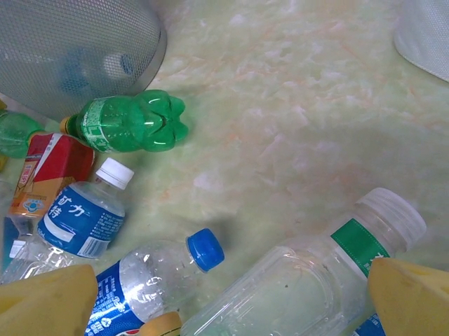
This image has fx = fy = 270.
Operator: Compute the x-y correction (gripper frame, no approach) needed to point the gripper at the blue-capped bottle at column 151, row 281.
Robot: 5.6 centimeters left, then 8.5 centimeters down
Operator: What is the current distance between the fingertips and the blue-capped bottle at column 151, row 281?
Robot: 12.7 centimeters
